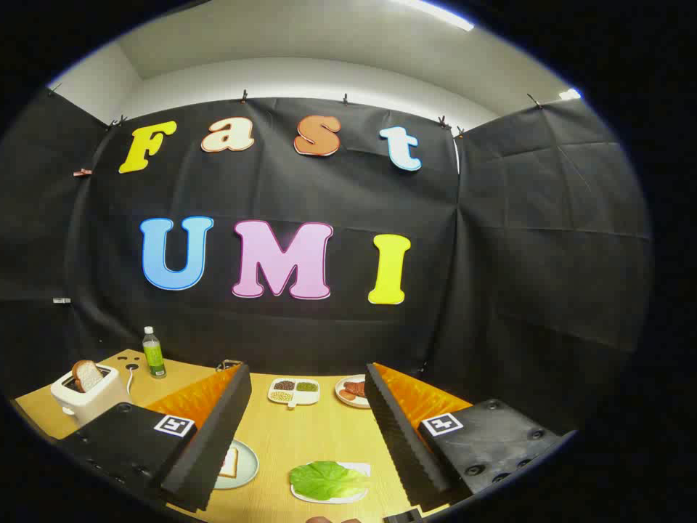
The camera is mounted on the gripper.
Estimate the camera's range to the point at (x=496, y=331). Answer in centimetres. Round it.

~75 cm

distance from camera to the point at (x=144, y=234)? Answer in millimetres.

~696 mm

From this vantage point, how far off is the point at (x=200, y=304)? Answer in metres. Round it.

~0.75 m

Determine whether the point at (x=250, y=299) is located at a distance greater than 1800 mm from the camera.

No

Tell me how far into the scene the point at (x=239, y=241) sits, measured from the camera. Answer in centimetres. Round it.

~80 cm

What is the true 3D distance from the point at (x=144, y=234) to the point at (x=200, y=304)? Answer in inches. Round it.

~16 in

